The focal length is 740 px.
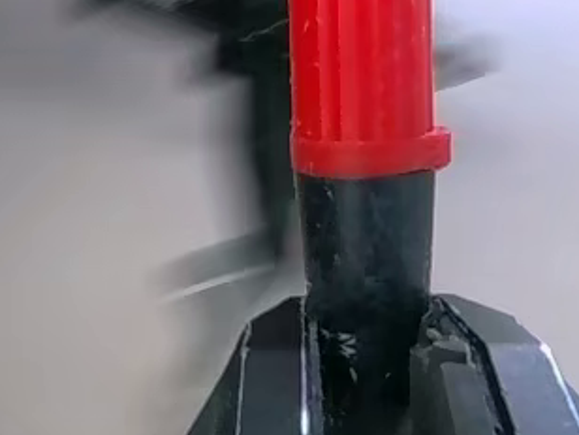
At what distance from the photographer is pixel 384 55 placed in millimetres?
85

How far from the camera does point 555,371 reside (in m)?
0.073

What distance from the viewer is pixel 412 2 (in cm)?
8.5

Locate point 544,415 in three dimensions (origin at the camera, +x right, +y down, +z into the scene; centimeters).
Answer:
(2.3, 1.8, 6.7)

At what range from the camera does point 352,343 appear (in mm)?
89

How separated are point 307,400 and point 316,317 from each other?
21 mm

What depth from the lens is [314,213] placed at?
0.090 meters

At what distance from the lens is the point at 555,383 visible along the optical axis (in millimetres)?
71

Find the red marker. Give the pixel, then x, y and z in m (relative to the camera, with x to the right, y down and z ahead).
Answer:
(361, 25), at (0.008, -0.021, 0.084)

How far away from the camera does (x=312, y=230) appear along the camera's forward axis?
91 mm

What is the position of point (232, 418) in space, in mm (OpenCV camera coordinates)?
(-5, 19, 70)

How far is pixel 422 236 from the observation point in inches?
3.55
